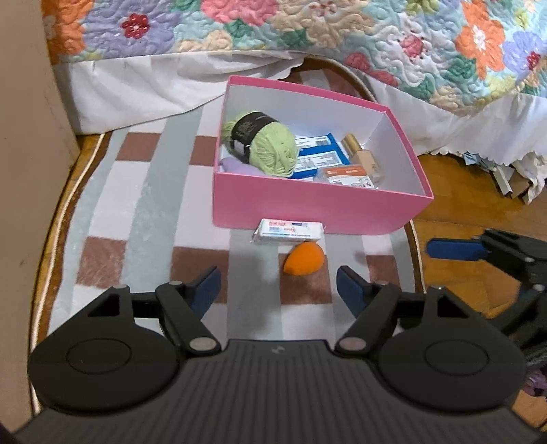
<question>From the camera, how far is the blue packet @ 317,153 in inches? Leave out the unit.</question>
<answer>16.4</answer>
<question>The pink box @ 307,208 to the small white packet @ 291,231, how far in inches? Leave out the unit.</question>
<answer>1.3</answer>
<question>In the actual world, the beige bottle @ 361,156 is how far from the green yarn ball @ 269,144 in inches? Leave out the unit.</question>
<answer>7.1</answer>
<question>Depth estimate for the orange-labelled packet @ 349,171, please. (in inches) Leave out the unit.</question>
<answer>15.3</answer>
<question>Check whether the rug @ 137,218 lies at a greater depth than the flowered quilt @ 307,38. (yes/no)</question>
<answer>No.</answer>
